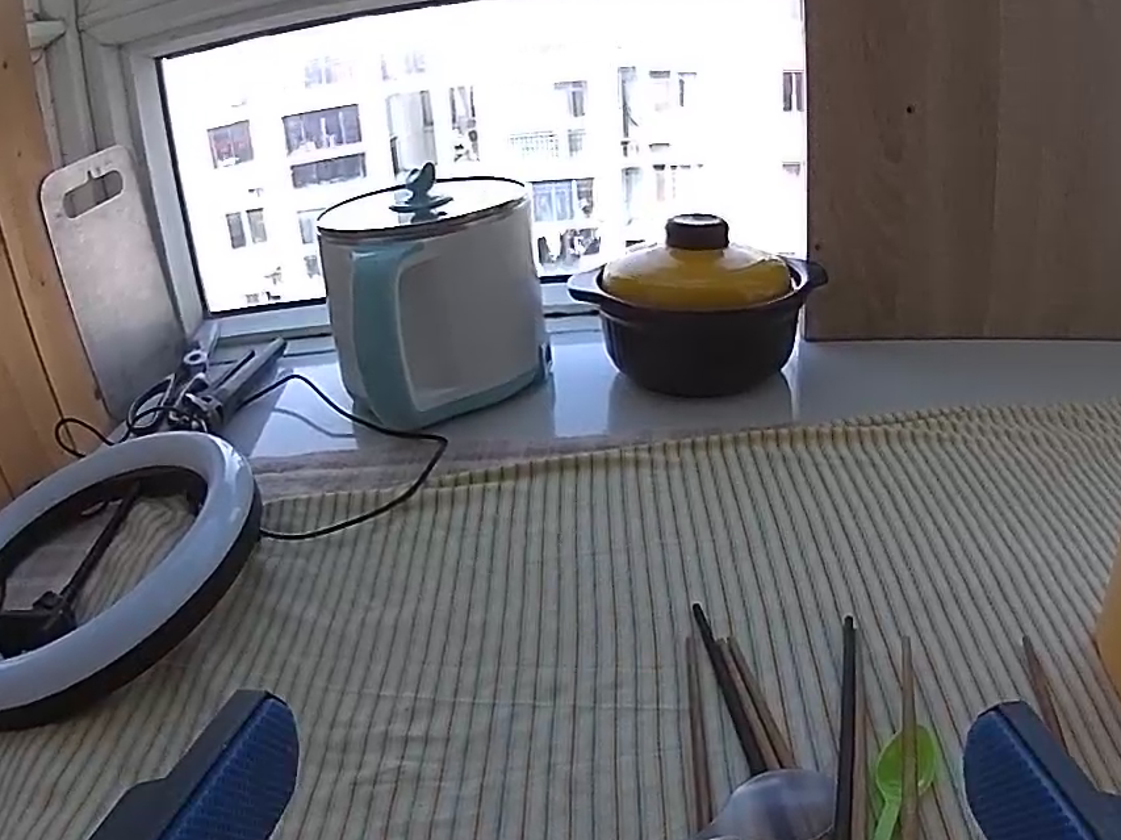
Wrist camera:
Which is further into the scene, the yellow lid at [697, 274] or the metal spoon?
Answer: yellow lid
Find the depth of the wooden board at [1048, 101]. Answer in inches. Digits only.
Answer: 22
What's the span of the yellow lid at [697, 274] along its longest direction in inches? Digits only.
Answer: 5
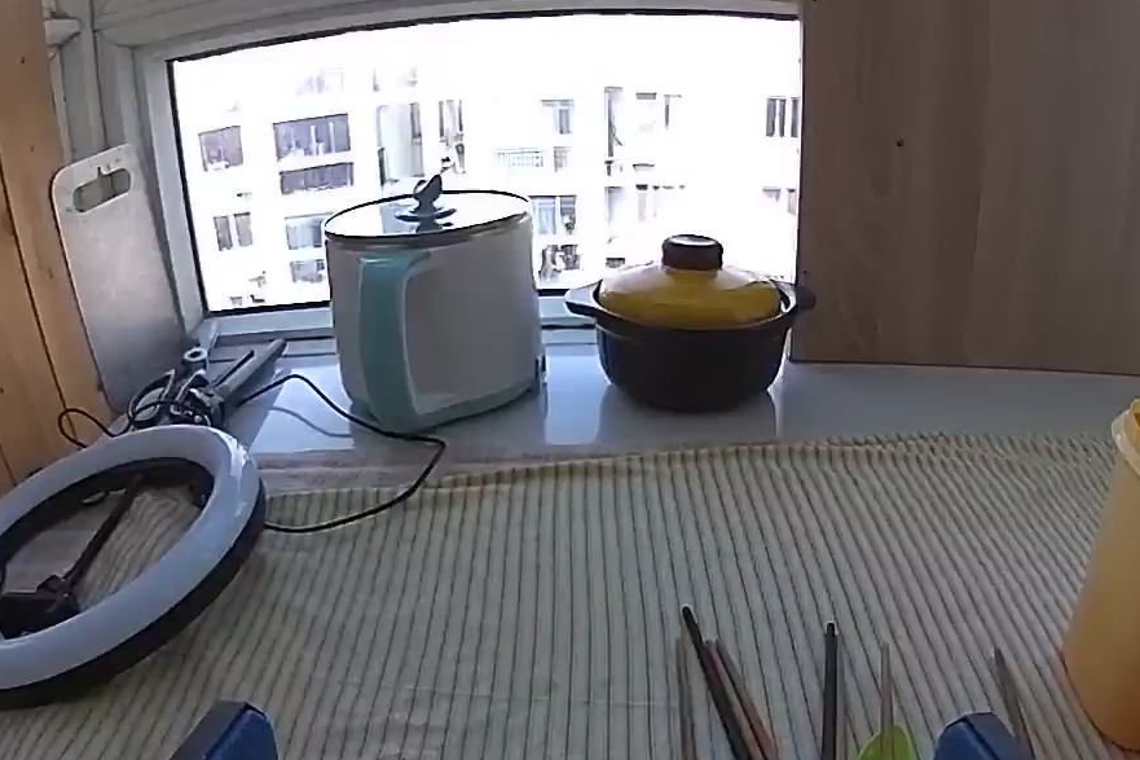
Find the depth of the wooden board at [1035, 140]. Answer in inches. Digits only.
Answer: 23
